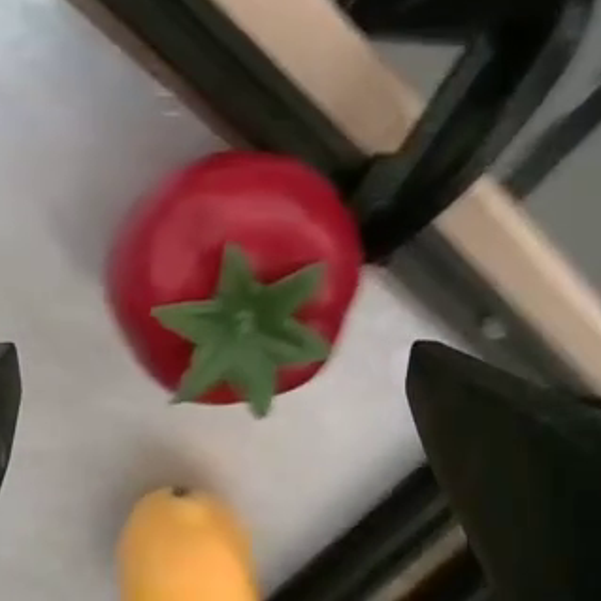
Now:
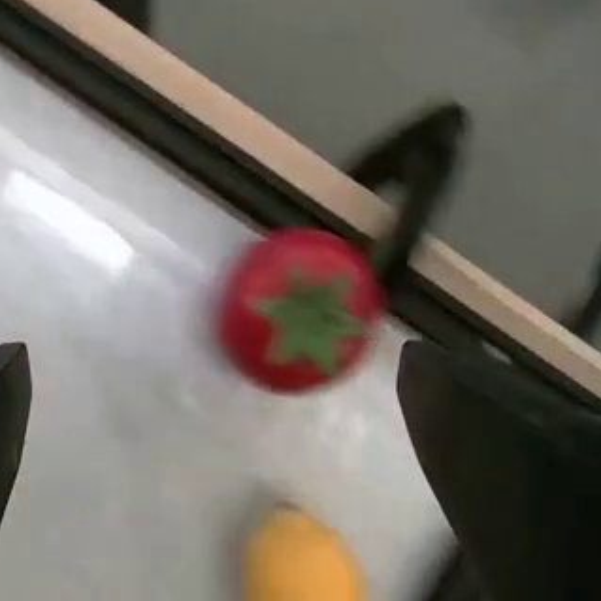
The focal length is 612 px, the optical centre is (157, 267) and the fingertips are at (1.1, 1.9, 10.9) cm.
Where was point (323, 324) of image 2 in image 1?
[269, 341]
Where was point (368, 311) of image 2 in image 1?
[342, 307]
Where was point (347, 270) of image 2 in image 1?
[318, 246]
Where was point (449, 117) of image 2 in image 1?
out of view
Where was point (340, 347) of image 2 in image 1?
[293, 374]
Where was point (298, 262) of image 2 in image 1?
[240, 230]
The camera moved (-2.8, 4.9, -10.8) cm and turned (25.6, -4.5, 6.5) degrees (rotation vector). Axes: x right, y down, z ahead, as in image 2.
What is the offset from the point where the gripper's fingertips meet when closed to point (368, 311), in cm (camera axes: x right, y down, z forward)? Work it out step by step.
In image 1: (342, 307)
Lens distortion: small
Corrected for the turn = (342, 307) rotated by (-25.6, 4.5, -6.5) degrees = (448, 587)
Parallax in y = 587 − 311 = 276 px
Pixels from centre = 587 − 267 = 320 px
Depth = (focal length × move down − pixels from centre × move ahead) / parallax = (612 × 4.9 − 320 × (-10.8)) / 276 = (2998.8 − (-3456)) / 276 = 6454.8 / 276 = 23.4 cm
Right of the camera = (x − centre x) × depth / focal length = (368 − 157) × 23.4 / 612 = 8.1 cm
Down from the camera = (y − centre y) × depth / focal length = (311 − 267) × 23.4 / 612 = 1.7 cm
Offset = (right, down, depth) − fingertips = (8.1, 1.7, 23.4) − (1.1, 1.9, 10.9) = (7.0, -0.2, 12.5) cm
Is that point where the fingertips would close? no
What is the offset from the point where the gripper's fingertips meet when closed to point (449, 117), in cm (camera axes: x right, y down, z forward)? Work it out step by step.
In image 1: out of view, so can't triangulate
Depth ≈ 27.5 cm
Right of the camera = (x − centre x) × depth / focal length = (449 − 157) × 27.5 / 612 = 13.1 cm
Down from the camera = (y − centre y) × depth / focal length = (117 − 267) × 27.5 / 612 = -6.7 cm
Offset = (right, down, depth) − fingertips = (13.1, -6.7, 27.5) − (1.1, 1.9, 10.9) = (12.0, -8.6, 16.6) cm
Is that point where the fingertips would close? no
